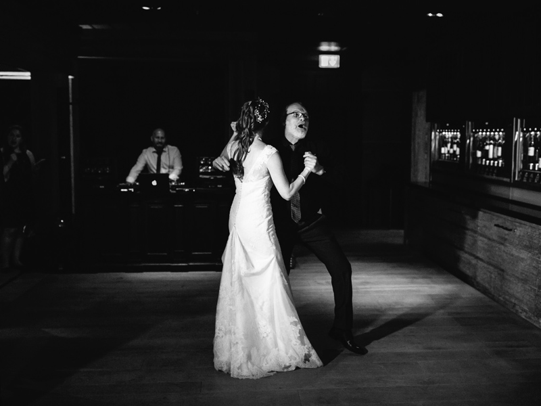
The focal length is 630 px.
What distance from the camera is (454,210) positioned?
22.3 ft

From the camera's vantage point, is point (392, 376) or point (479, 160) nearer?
point (392, 376)

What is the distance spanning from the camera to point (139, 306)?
5.48 meters

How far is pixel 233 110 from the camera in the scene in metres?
8.75

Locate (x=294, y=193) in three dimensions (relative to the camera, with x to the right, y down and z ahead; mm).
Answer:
(142, -58, 3715)

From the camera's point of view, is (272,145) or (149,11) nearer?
(272,145)

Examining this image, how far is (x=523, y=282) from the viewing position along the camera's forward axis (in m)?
5.11

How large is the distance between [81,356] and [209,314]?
1307 millimetres

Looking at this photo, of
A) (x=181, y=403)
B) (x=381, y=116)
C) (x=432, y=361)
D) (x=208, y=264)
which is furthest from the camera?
(x=381, y=116)

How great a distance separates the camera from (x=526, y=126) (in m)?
5.96

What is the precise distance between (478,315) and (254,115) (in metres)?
2.77

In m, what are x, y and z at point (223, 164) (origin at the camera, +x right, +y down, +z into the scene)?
(-0.30, -0.25, 4.03)

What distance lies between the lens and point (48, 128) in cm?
809

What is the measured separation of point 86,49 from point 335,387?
21.7 feet

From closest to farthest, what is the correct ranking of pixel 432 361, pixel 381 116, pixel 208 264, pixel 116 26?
pixel 432 361
pixel 208 264
pixel 116 26
pixel 381 116

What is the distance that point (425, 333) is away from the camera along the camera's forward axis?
185 inches

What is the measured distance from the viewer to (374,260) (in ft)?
25.0

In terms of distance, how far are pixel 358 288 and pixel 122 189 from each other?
9.24 ft

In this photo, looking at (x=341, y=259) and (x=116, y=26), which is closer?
(x=341, y=259)

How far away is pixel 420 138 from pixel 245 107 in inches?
243

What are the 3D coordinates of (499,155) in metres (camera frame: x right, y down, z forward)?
(2.42, -0.50, 6.64)

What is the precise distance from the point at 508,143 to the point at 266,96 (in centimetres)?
558

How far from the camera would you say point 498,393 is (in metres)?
3.54
